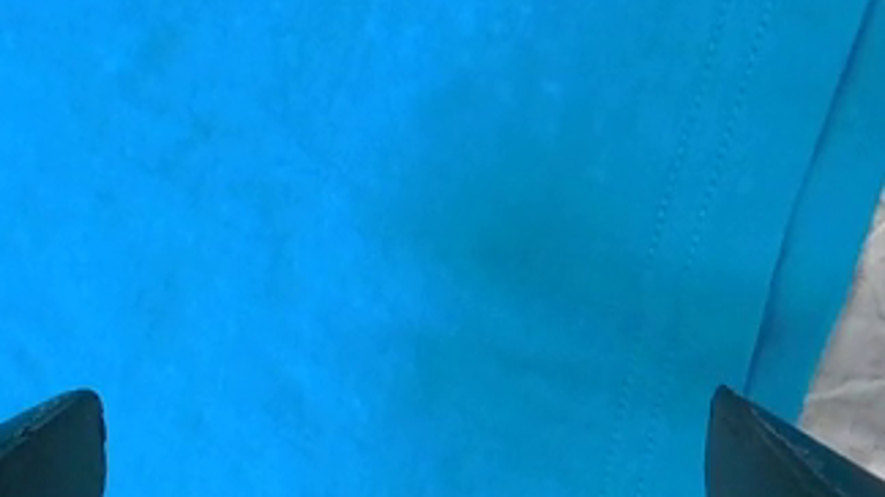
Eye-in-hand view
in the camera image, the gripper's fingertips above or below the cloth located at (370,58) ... Below.
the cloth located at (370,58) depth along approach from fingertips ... 7.4 cm.
